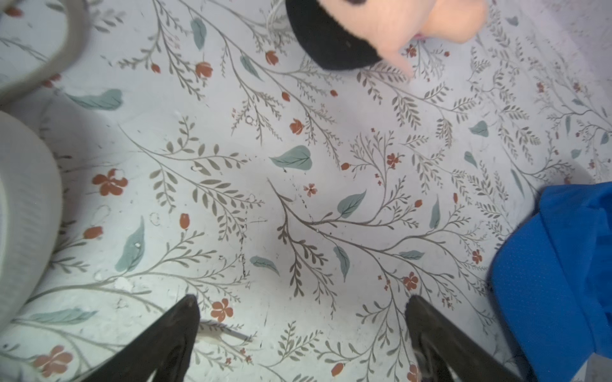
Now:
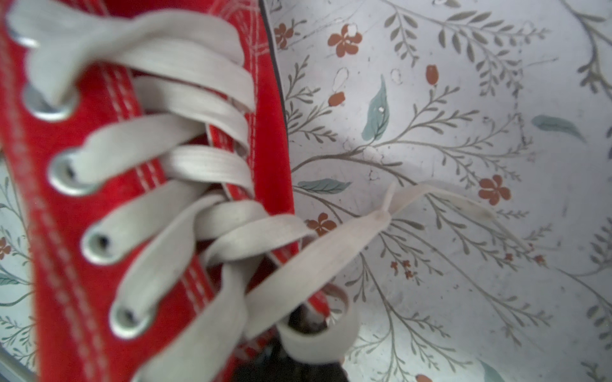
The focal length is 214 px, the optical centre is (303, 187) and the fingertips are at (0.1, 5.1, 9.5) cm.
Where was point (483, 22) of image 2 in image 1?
[225, 189]
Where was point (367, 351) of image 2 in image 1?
out of view
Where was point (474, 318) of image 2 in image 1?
out of view
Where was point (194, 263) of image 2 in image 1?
out of view
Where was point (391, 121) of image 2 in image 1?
[145, 255]
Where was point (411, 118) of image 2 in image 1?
[163, 254]
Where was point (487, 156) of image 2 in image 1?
[219, 284]
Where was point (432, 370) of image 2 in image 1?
out of view
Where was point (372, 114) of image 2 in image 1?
[129, 248]
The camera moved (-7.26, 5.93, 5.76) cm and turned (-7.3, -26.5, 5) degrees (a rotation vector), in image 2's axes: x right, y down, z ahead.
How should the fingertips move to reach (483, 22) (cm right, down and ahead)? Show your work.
Same point in image 1: (225, 189)
Lens distortion: small
Corrected for the turn = (225, 189) rotated by (7.3, 26.5, -5) degrees = (326, 164)
Parallax in x = 326 − 483 = -157 px
Pixels from centre = 326 − 303 = 23 px
Depth = (focal length × move right − pixels from centre × move ahead) / parallax = (214 × (-7.26) − 23 × 5.76) / (-157) = (-1553.64 − 132.48) / (-157) = -1686.12 / (-157) = 10.7 cm
Right of the camera ≈ 9.0 cm
Down from the camera ≈ -7.7 cm
From the fingertips = (right, down, depth) − fingertips = (9.0, -7.7, 10.7) − (0.1, 5.1, 9.5) = (8.9, -12.8, 1.2) cm
Between the fingers? no
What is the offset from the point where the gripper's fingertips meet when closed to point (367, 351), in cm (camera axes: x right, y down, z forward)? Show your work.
Same point in image 1: out of view, so can't triangulate
Depth ≈ 12.0 cm
Right of the camera ≈ 3.6 cm
Down from the camera ≈ 8.6 cm
From the fingertips = (right, down, depth) − fingertips = (3.6, 8.6, 12.0) − (0.1, 5.1, 9.5) = (3.5, 3.5, 2.5) cm
Between the fingers? no
